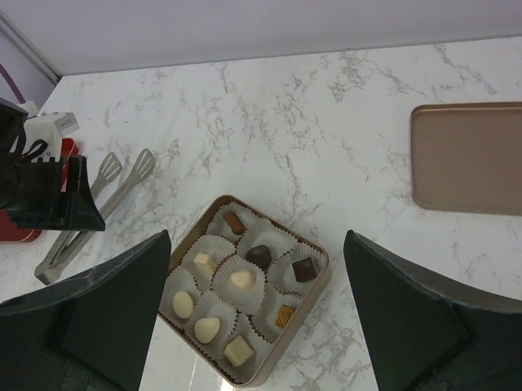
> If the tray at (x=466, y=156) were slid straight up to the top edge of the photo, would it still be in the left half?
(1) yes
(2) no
2
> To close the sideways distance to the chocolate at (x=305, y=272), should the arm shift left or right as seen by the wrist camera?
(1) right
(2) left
1
